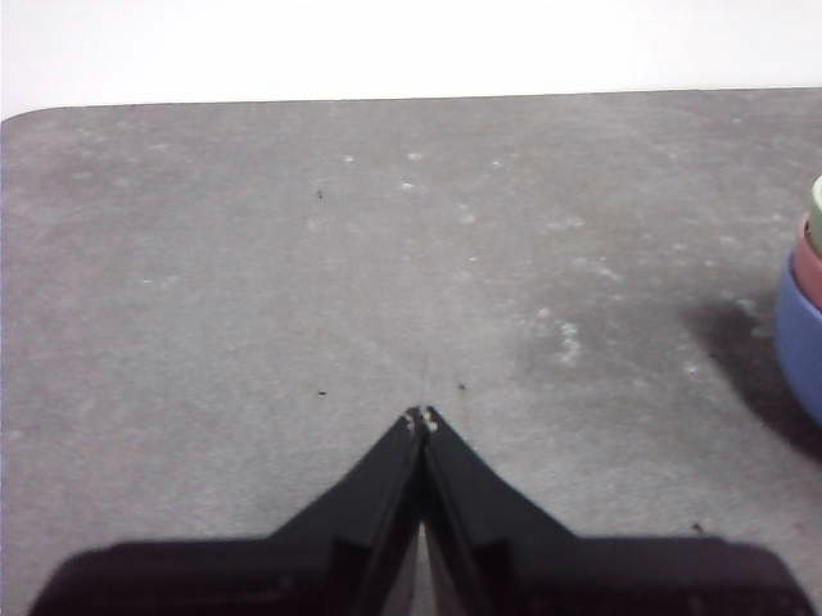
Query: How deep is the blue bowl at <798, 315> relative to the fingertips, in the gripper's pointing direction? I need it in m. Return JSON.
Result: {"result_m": 0.130}
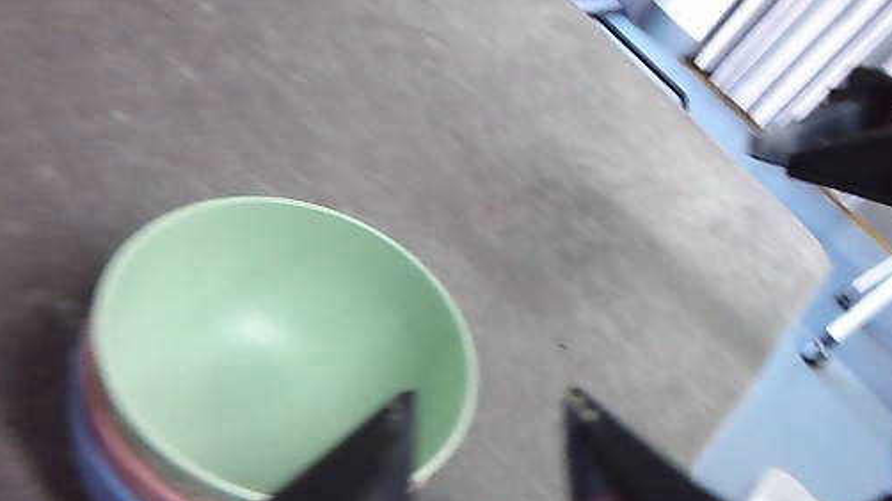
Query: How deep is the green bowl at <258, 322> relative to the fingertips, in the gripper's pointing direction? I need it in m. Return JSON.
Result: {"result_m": 0.253}
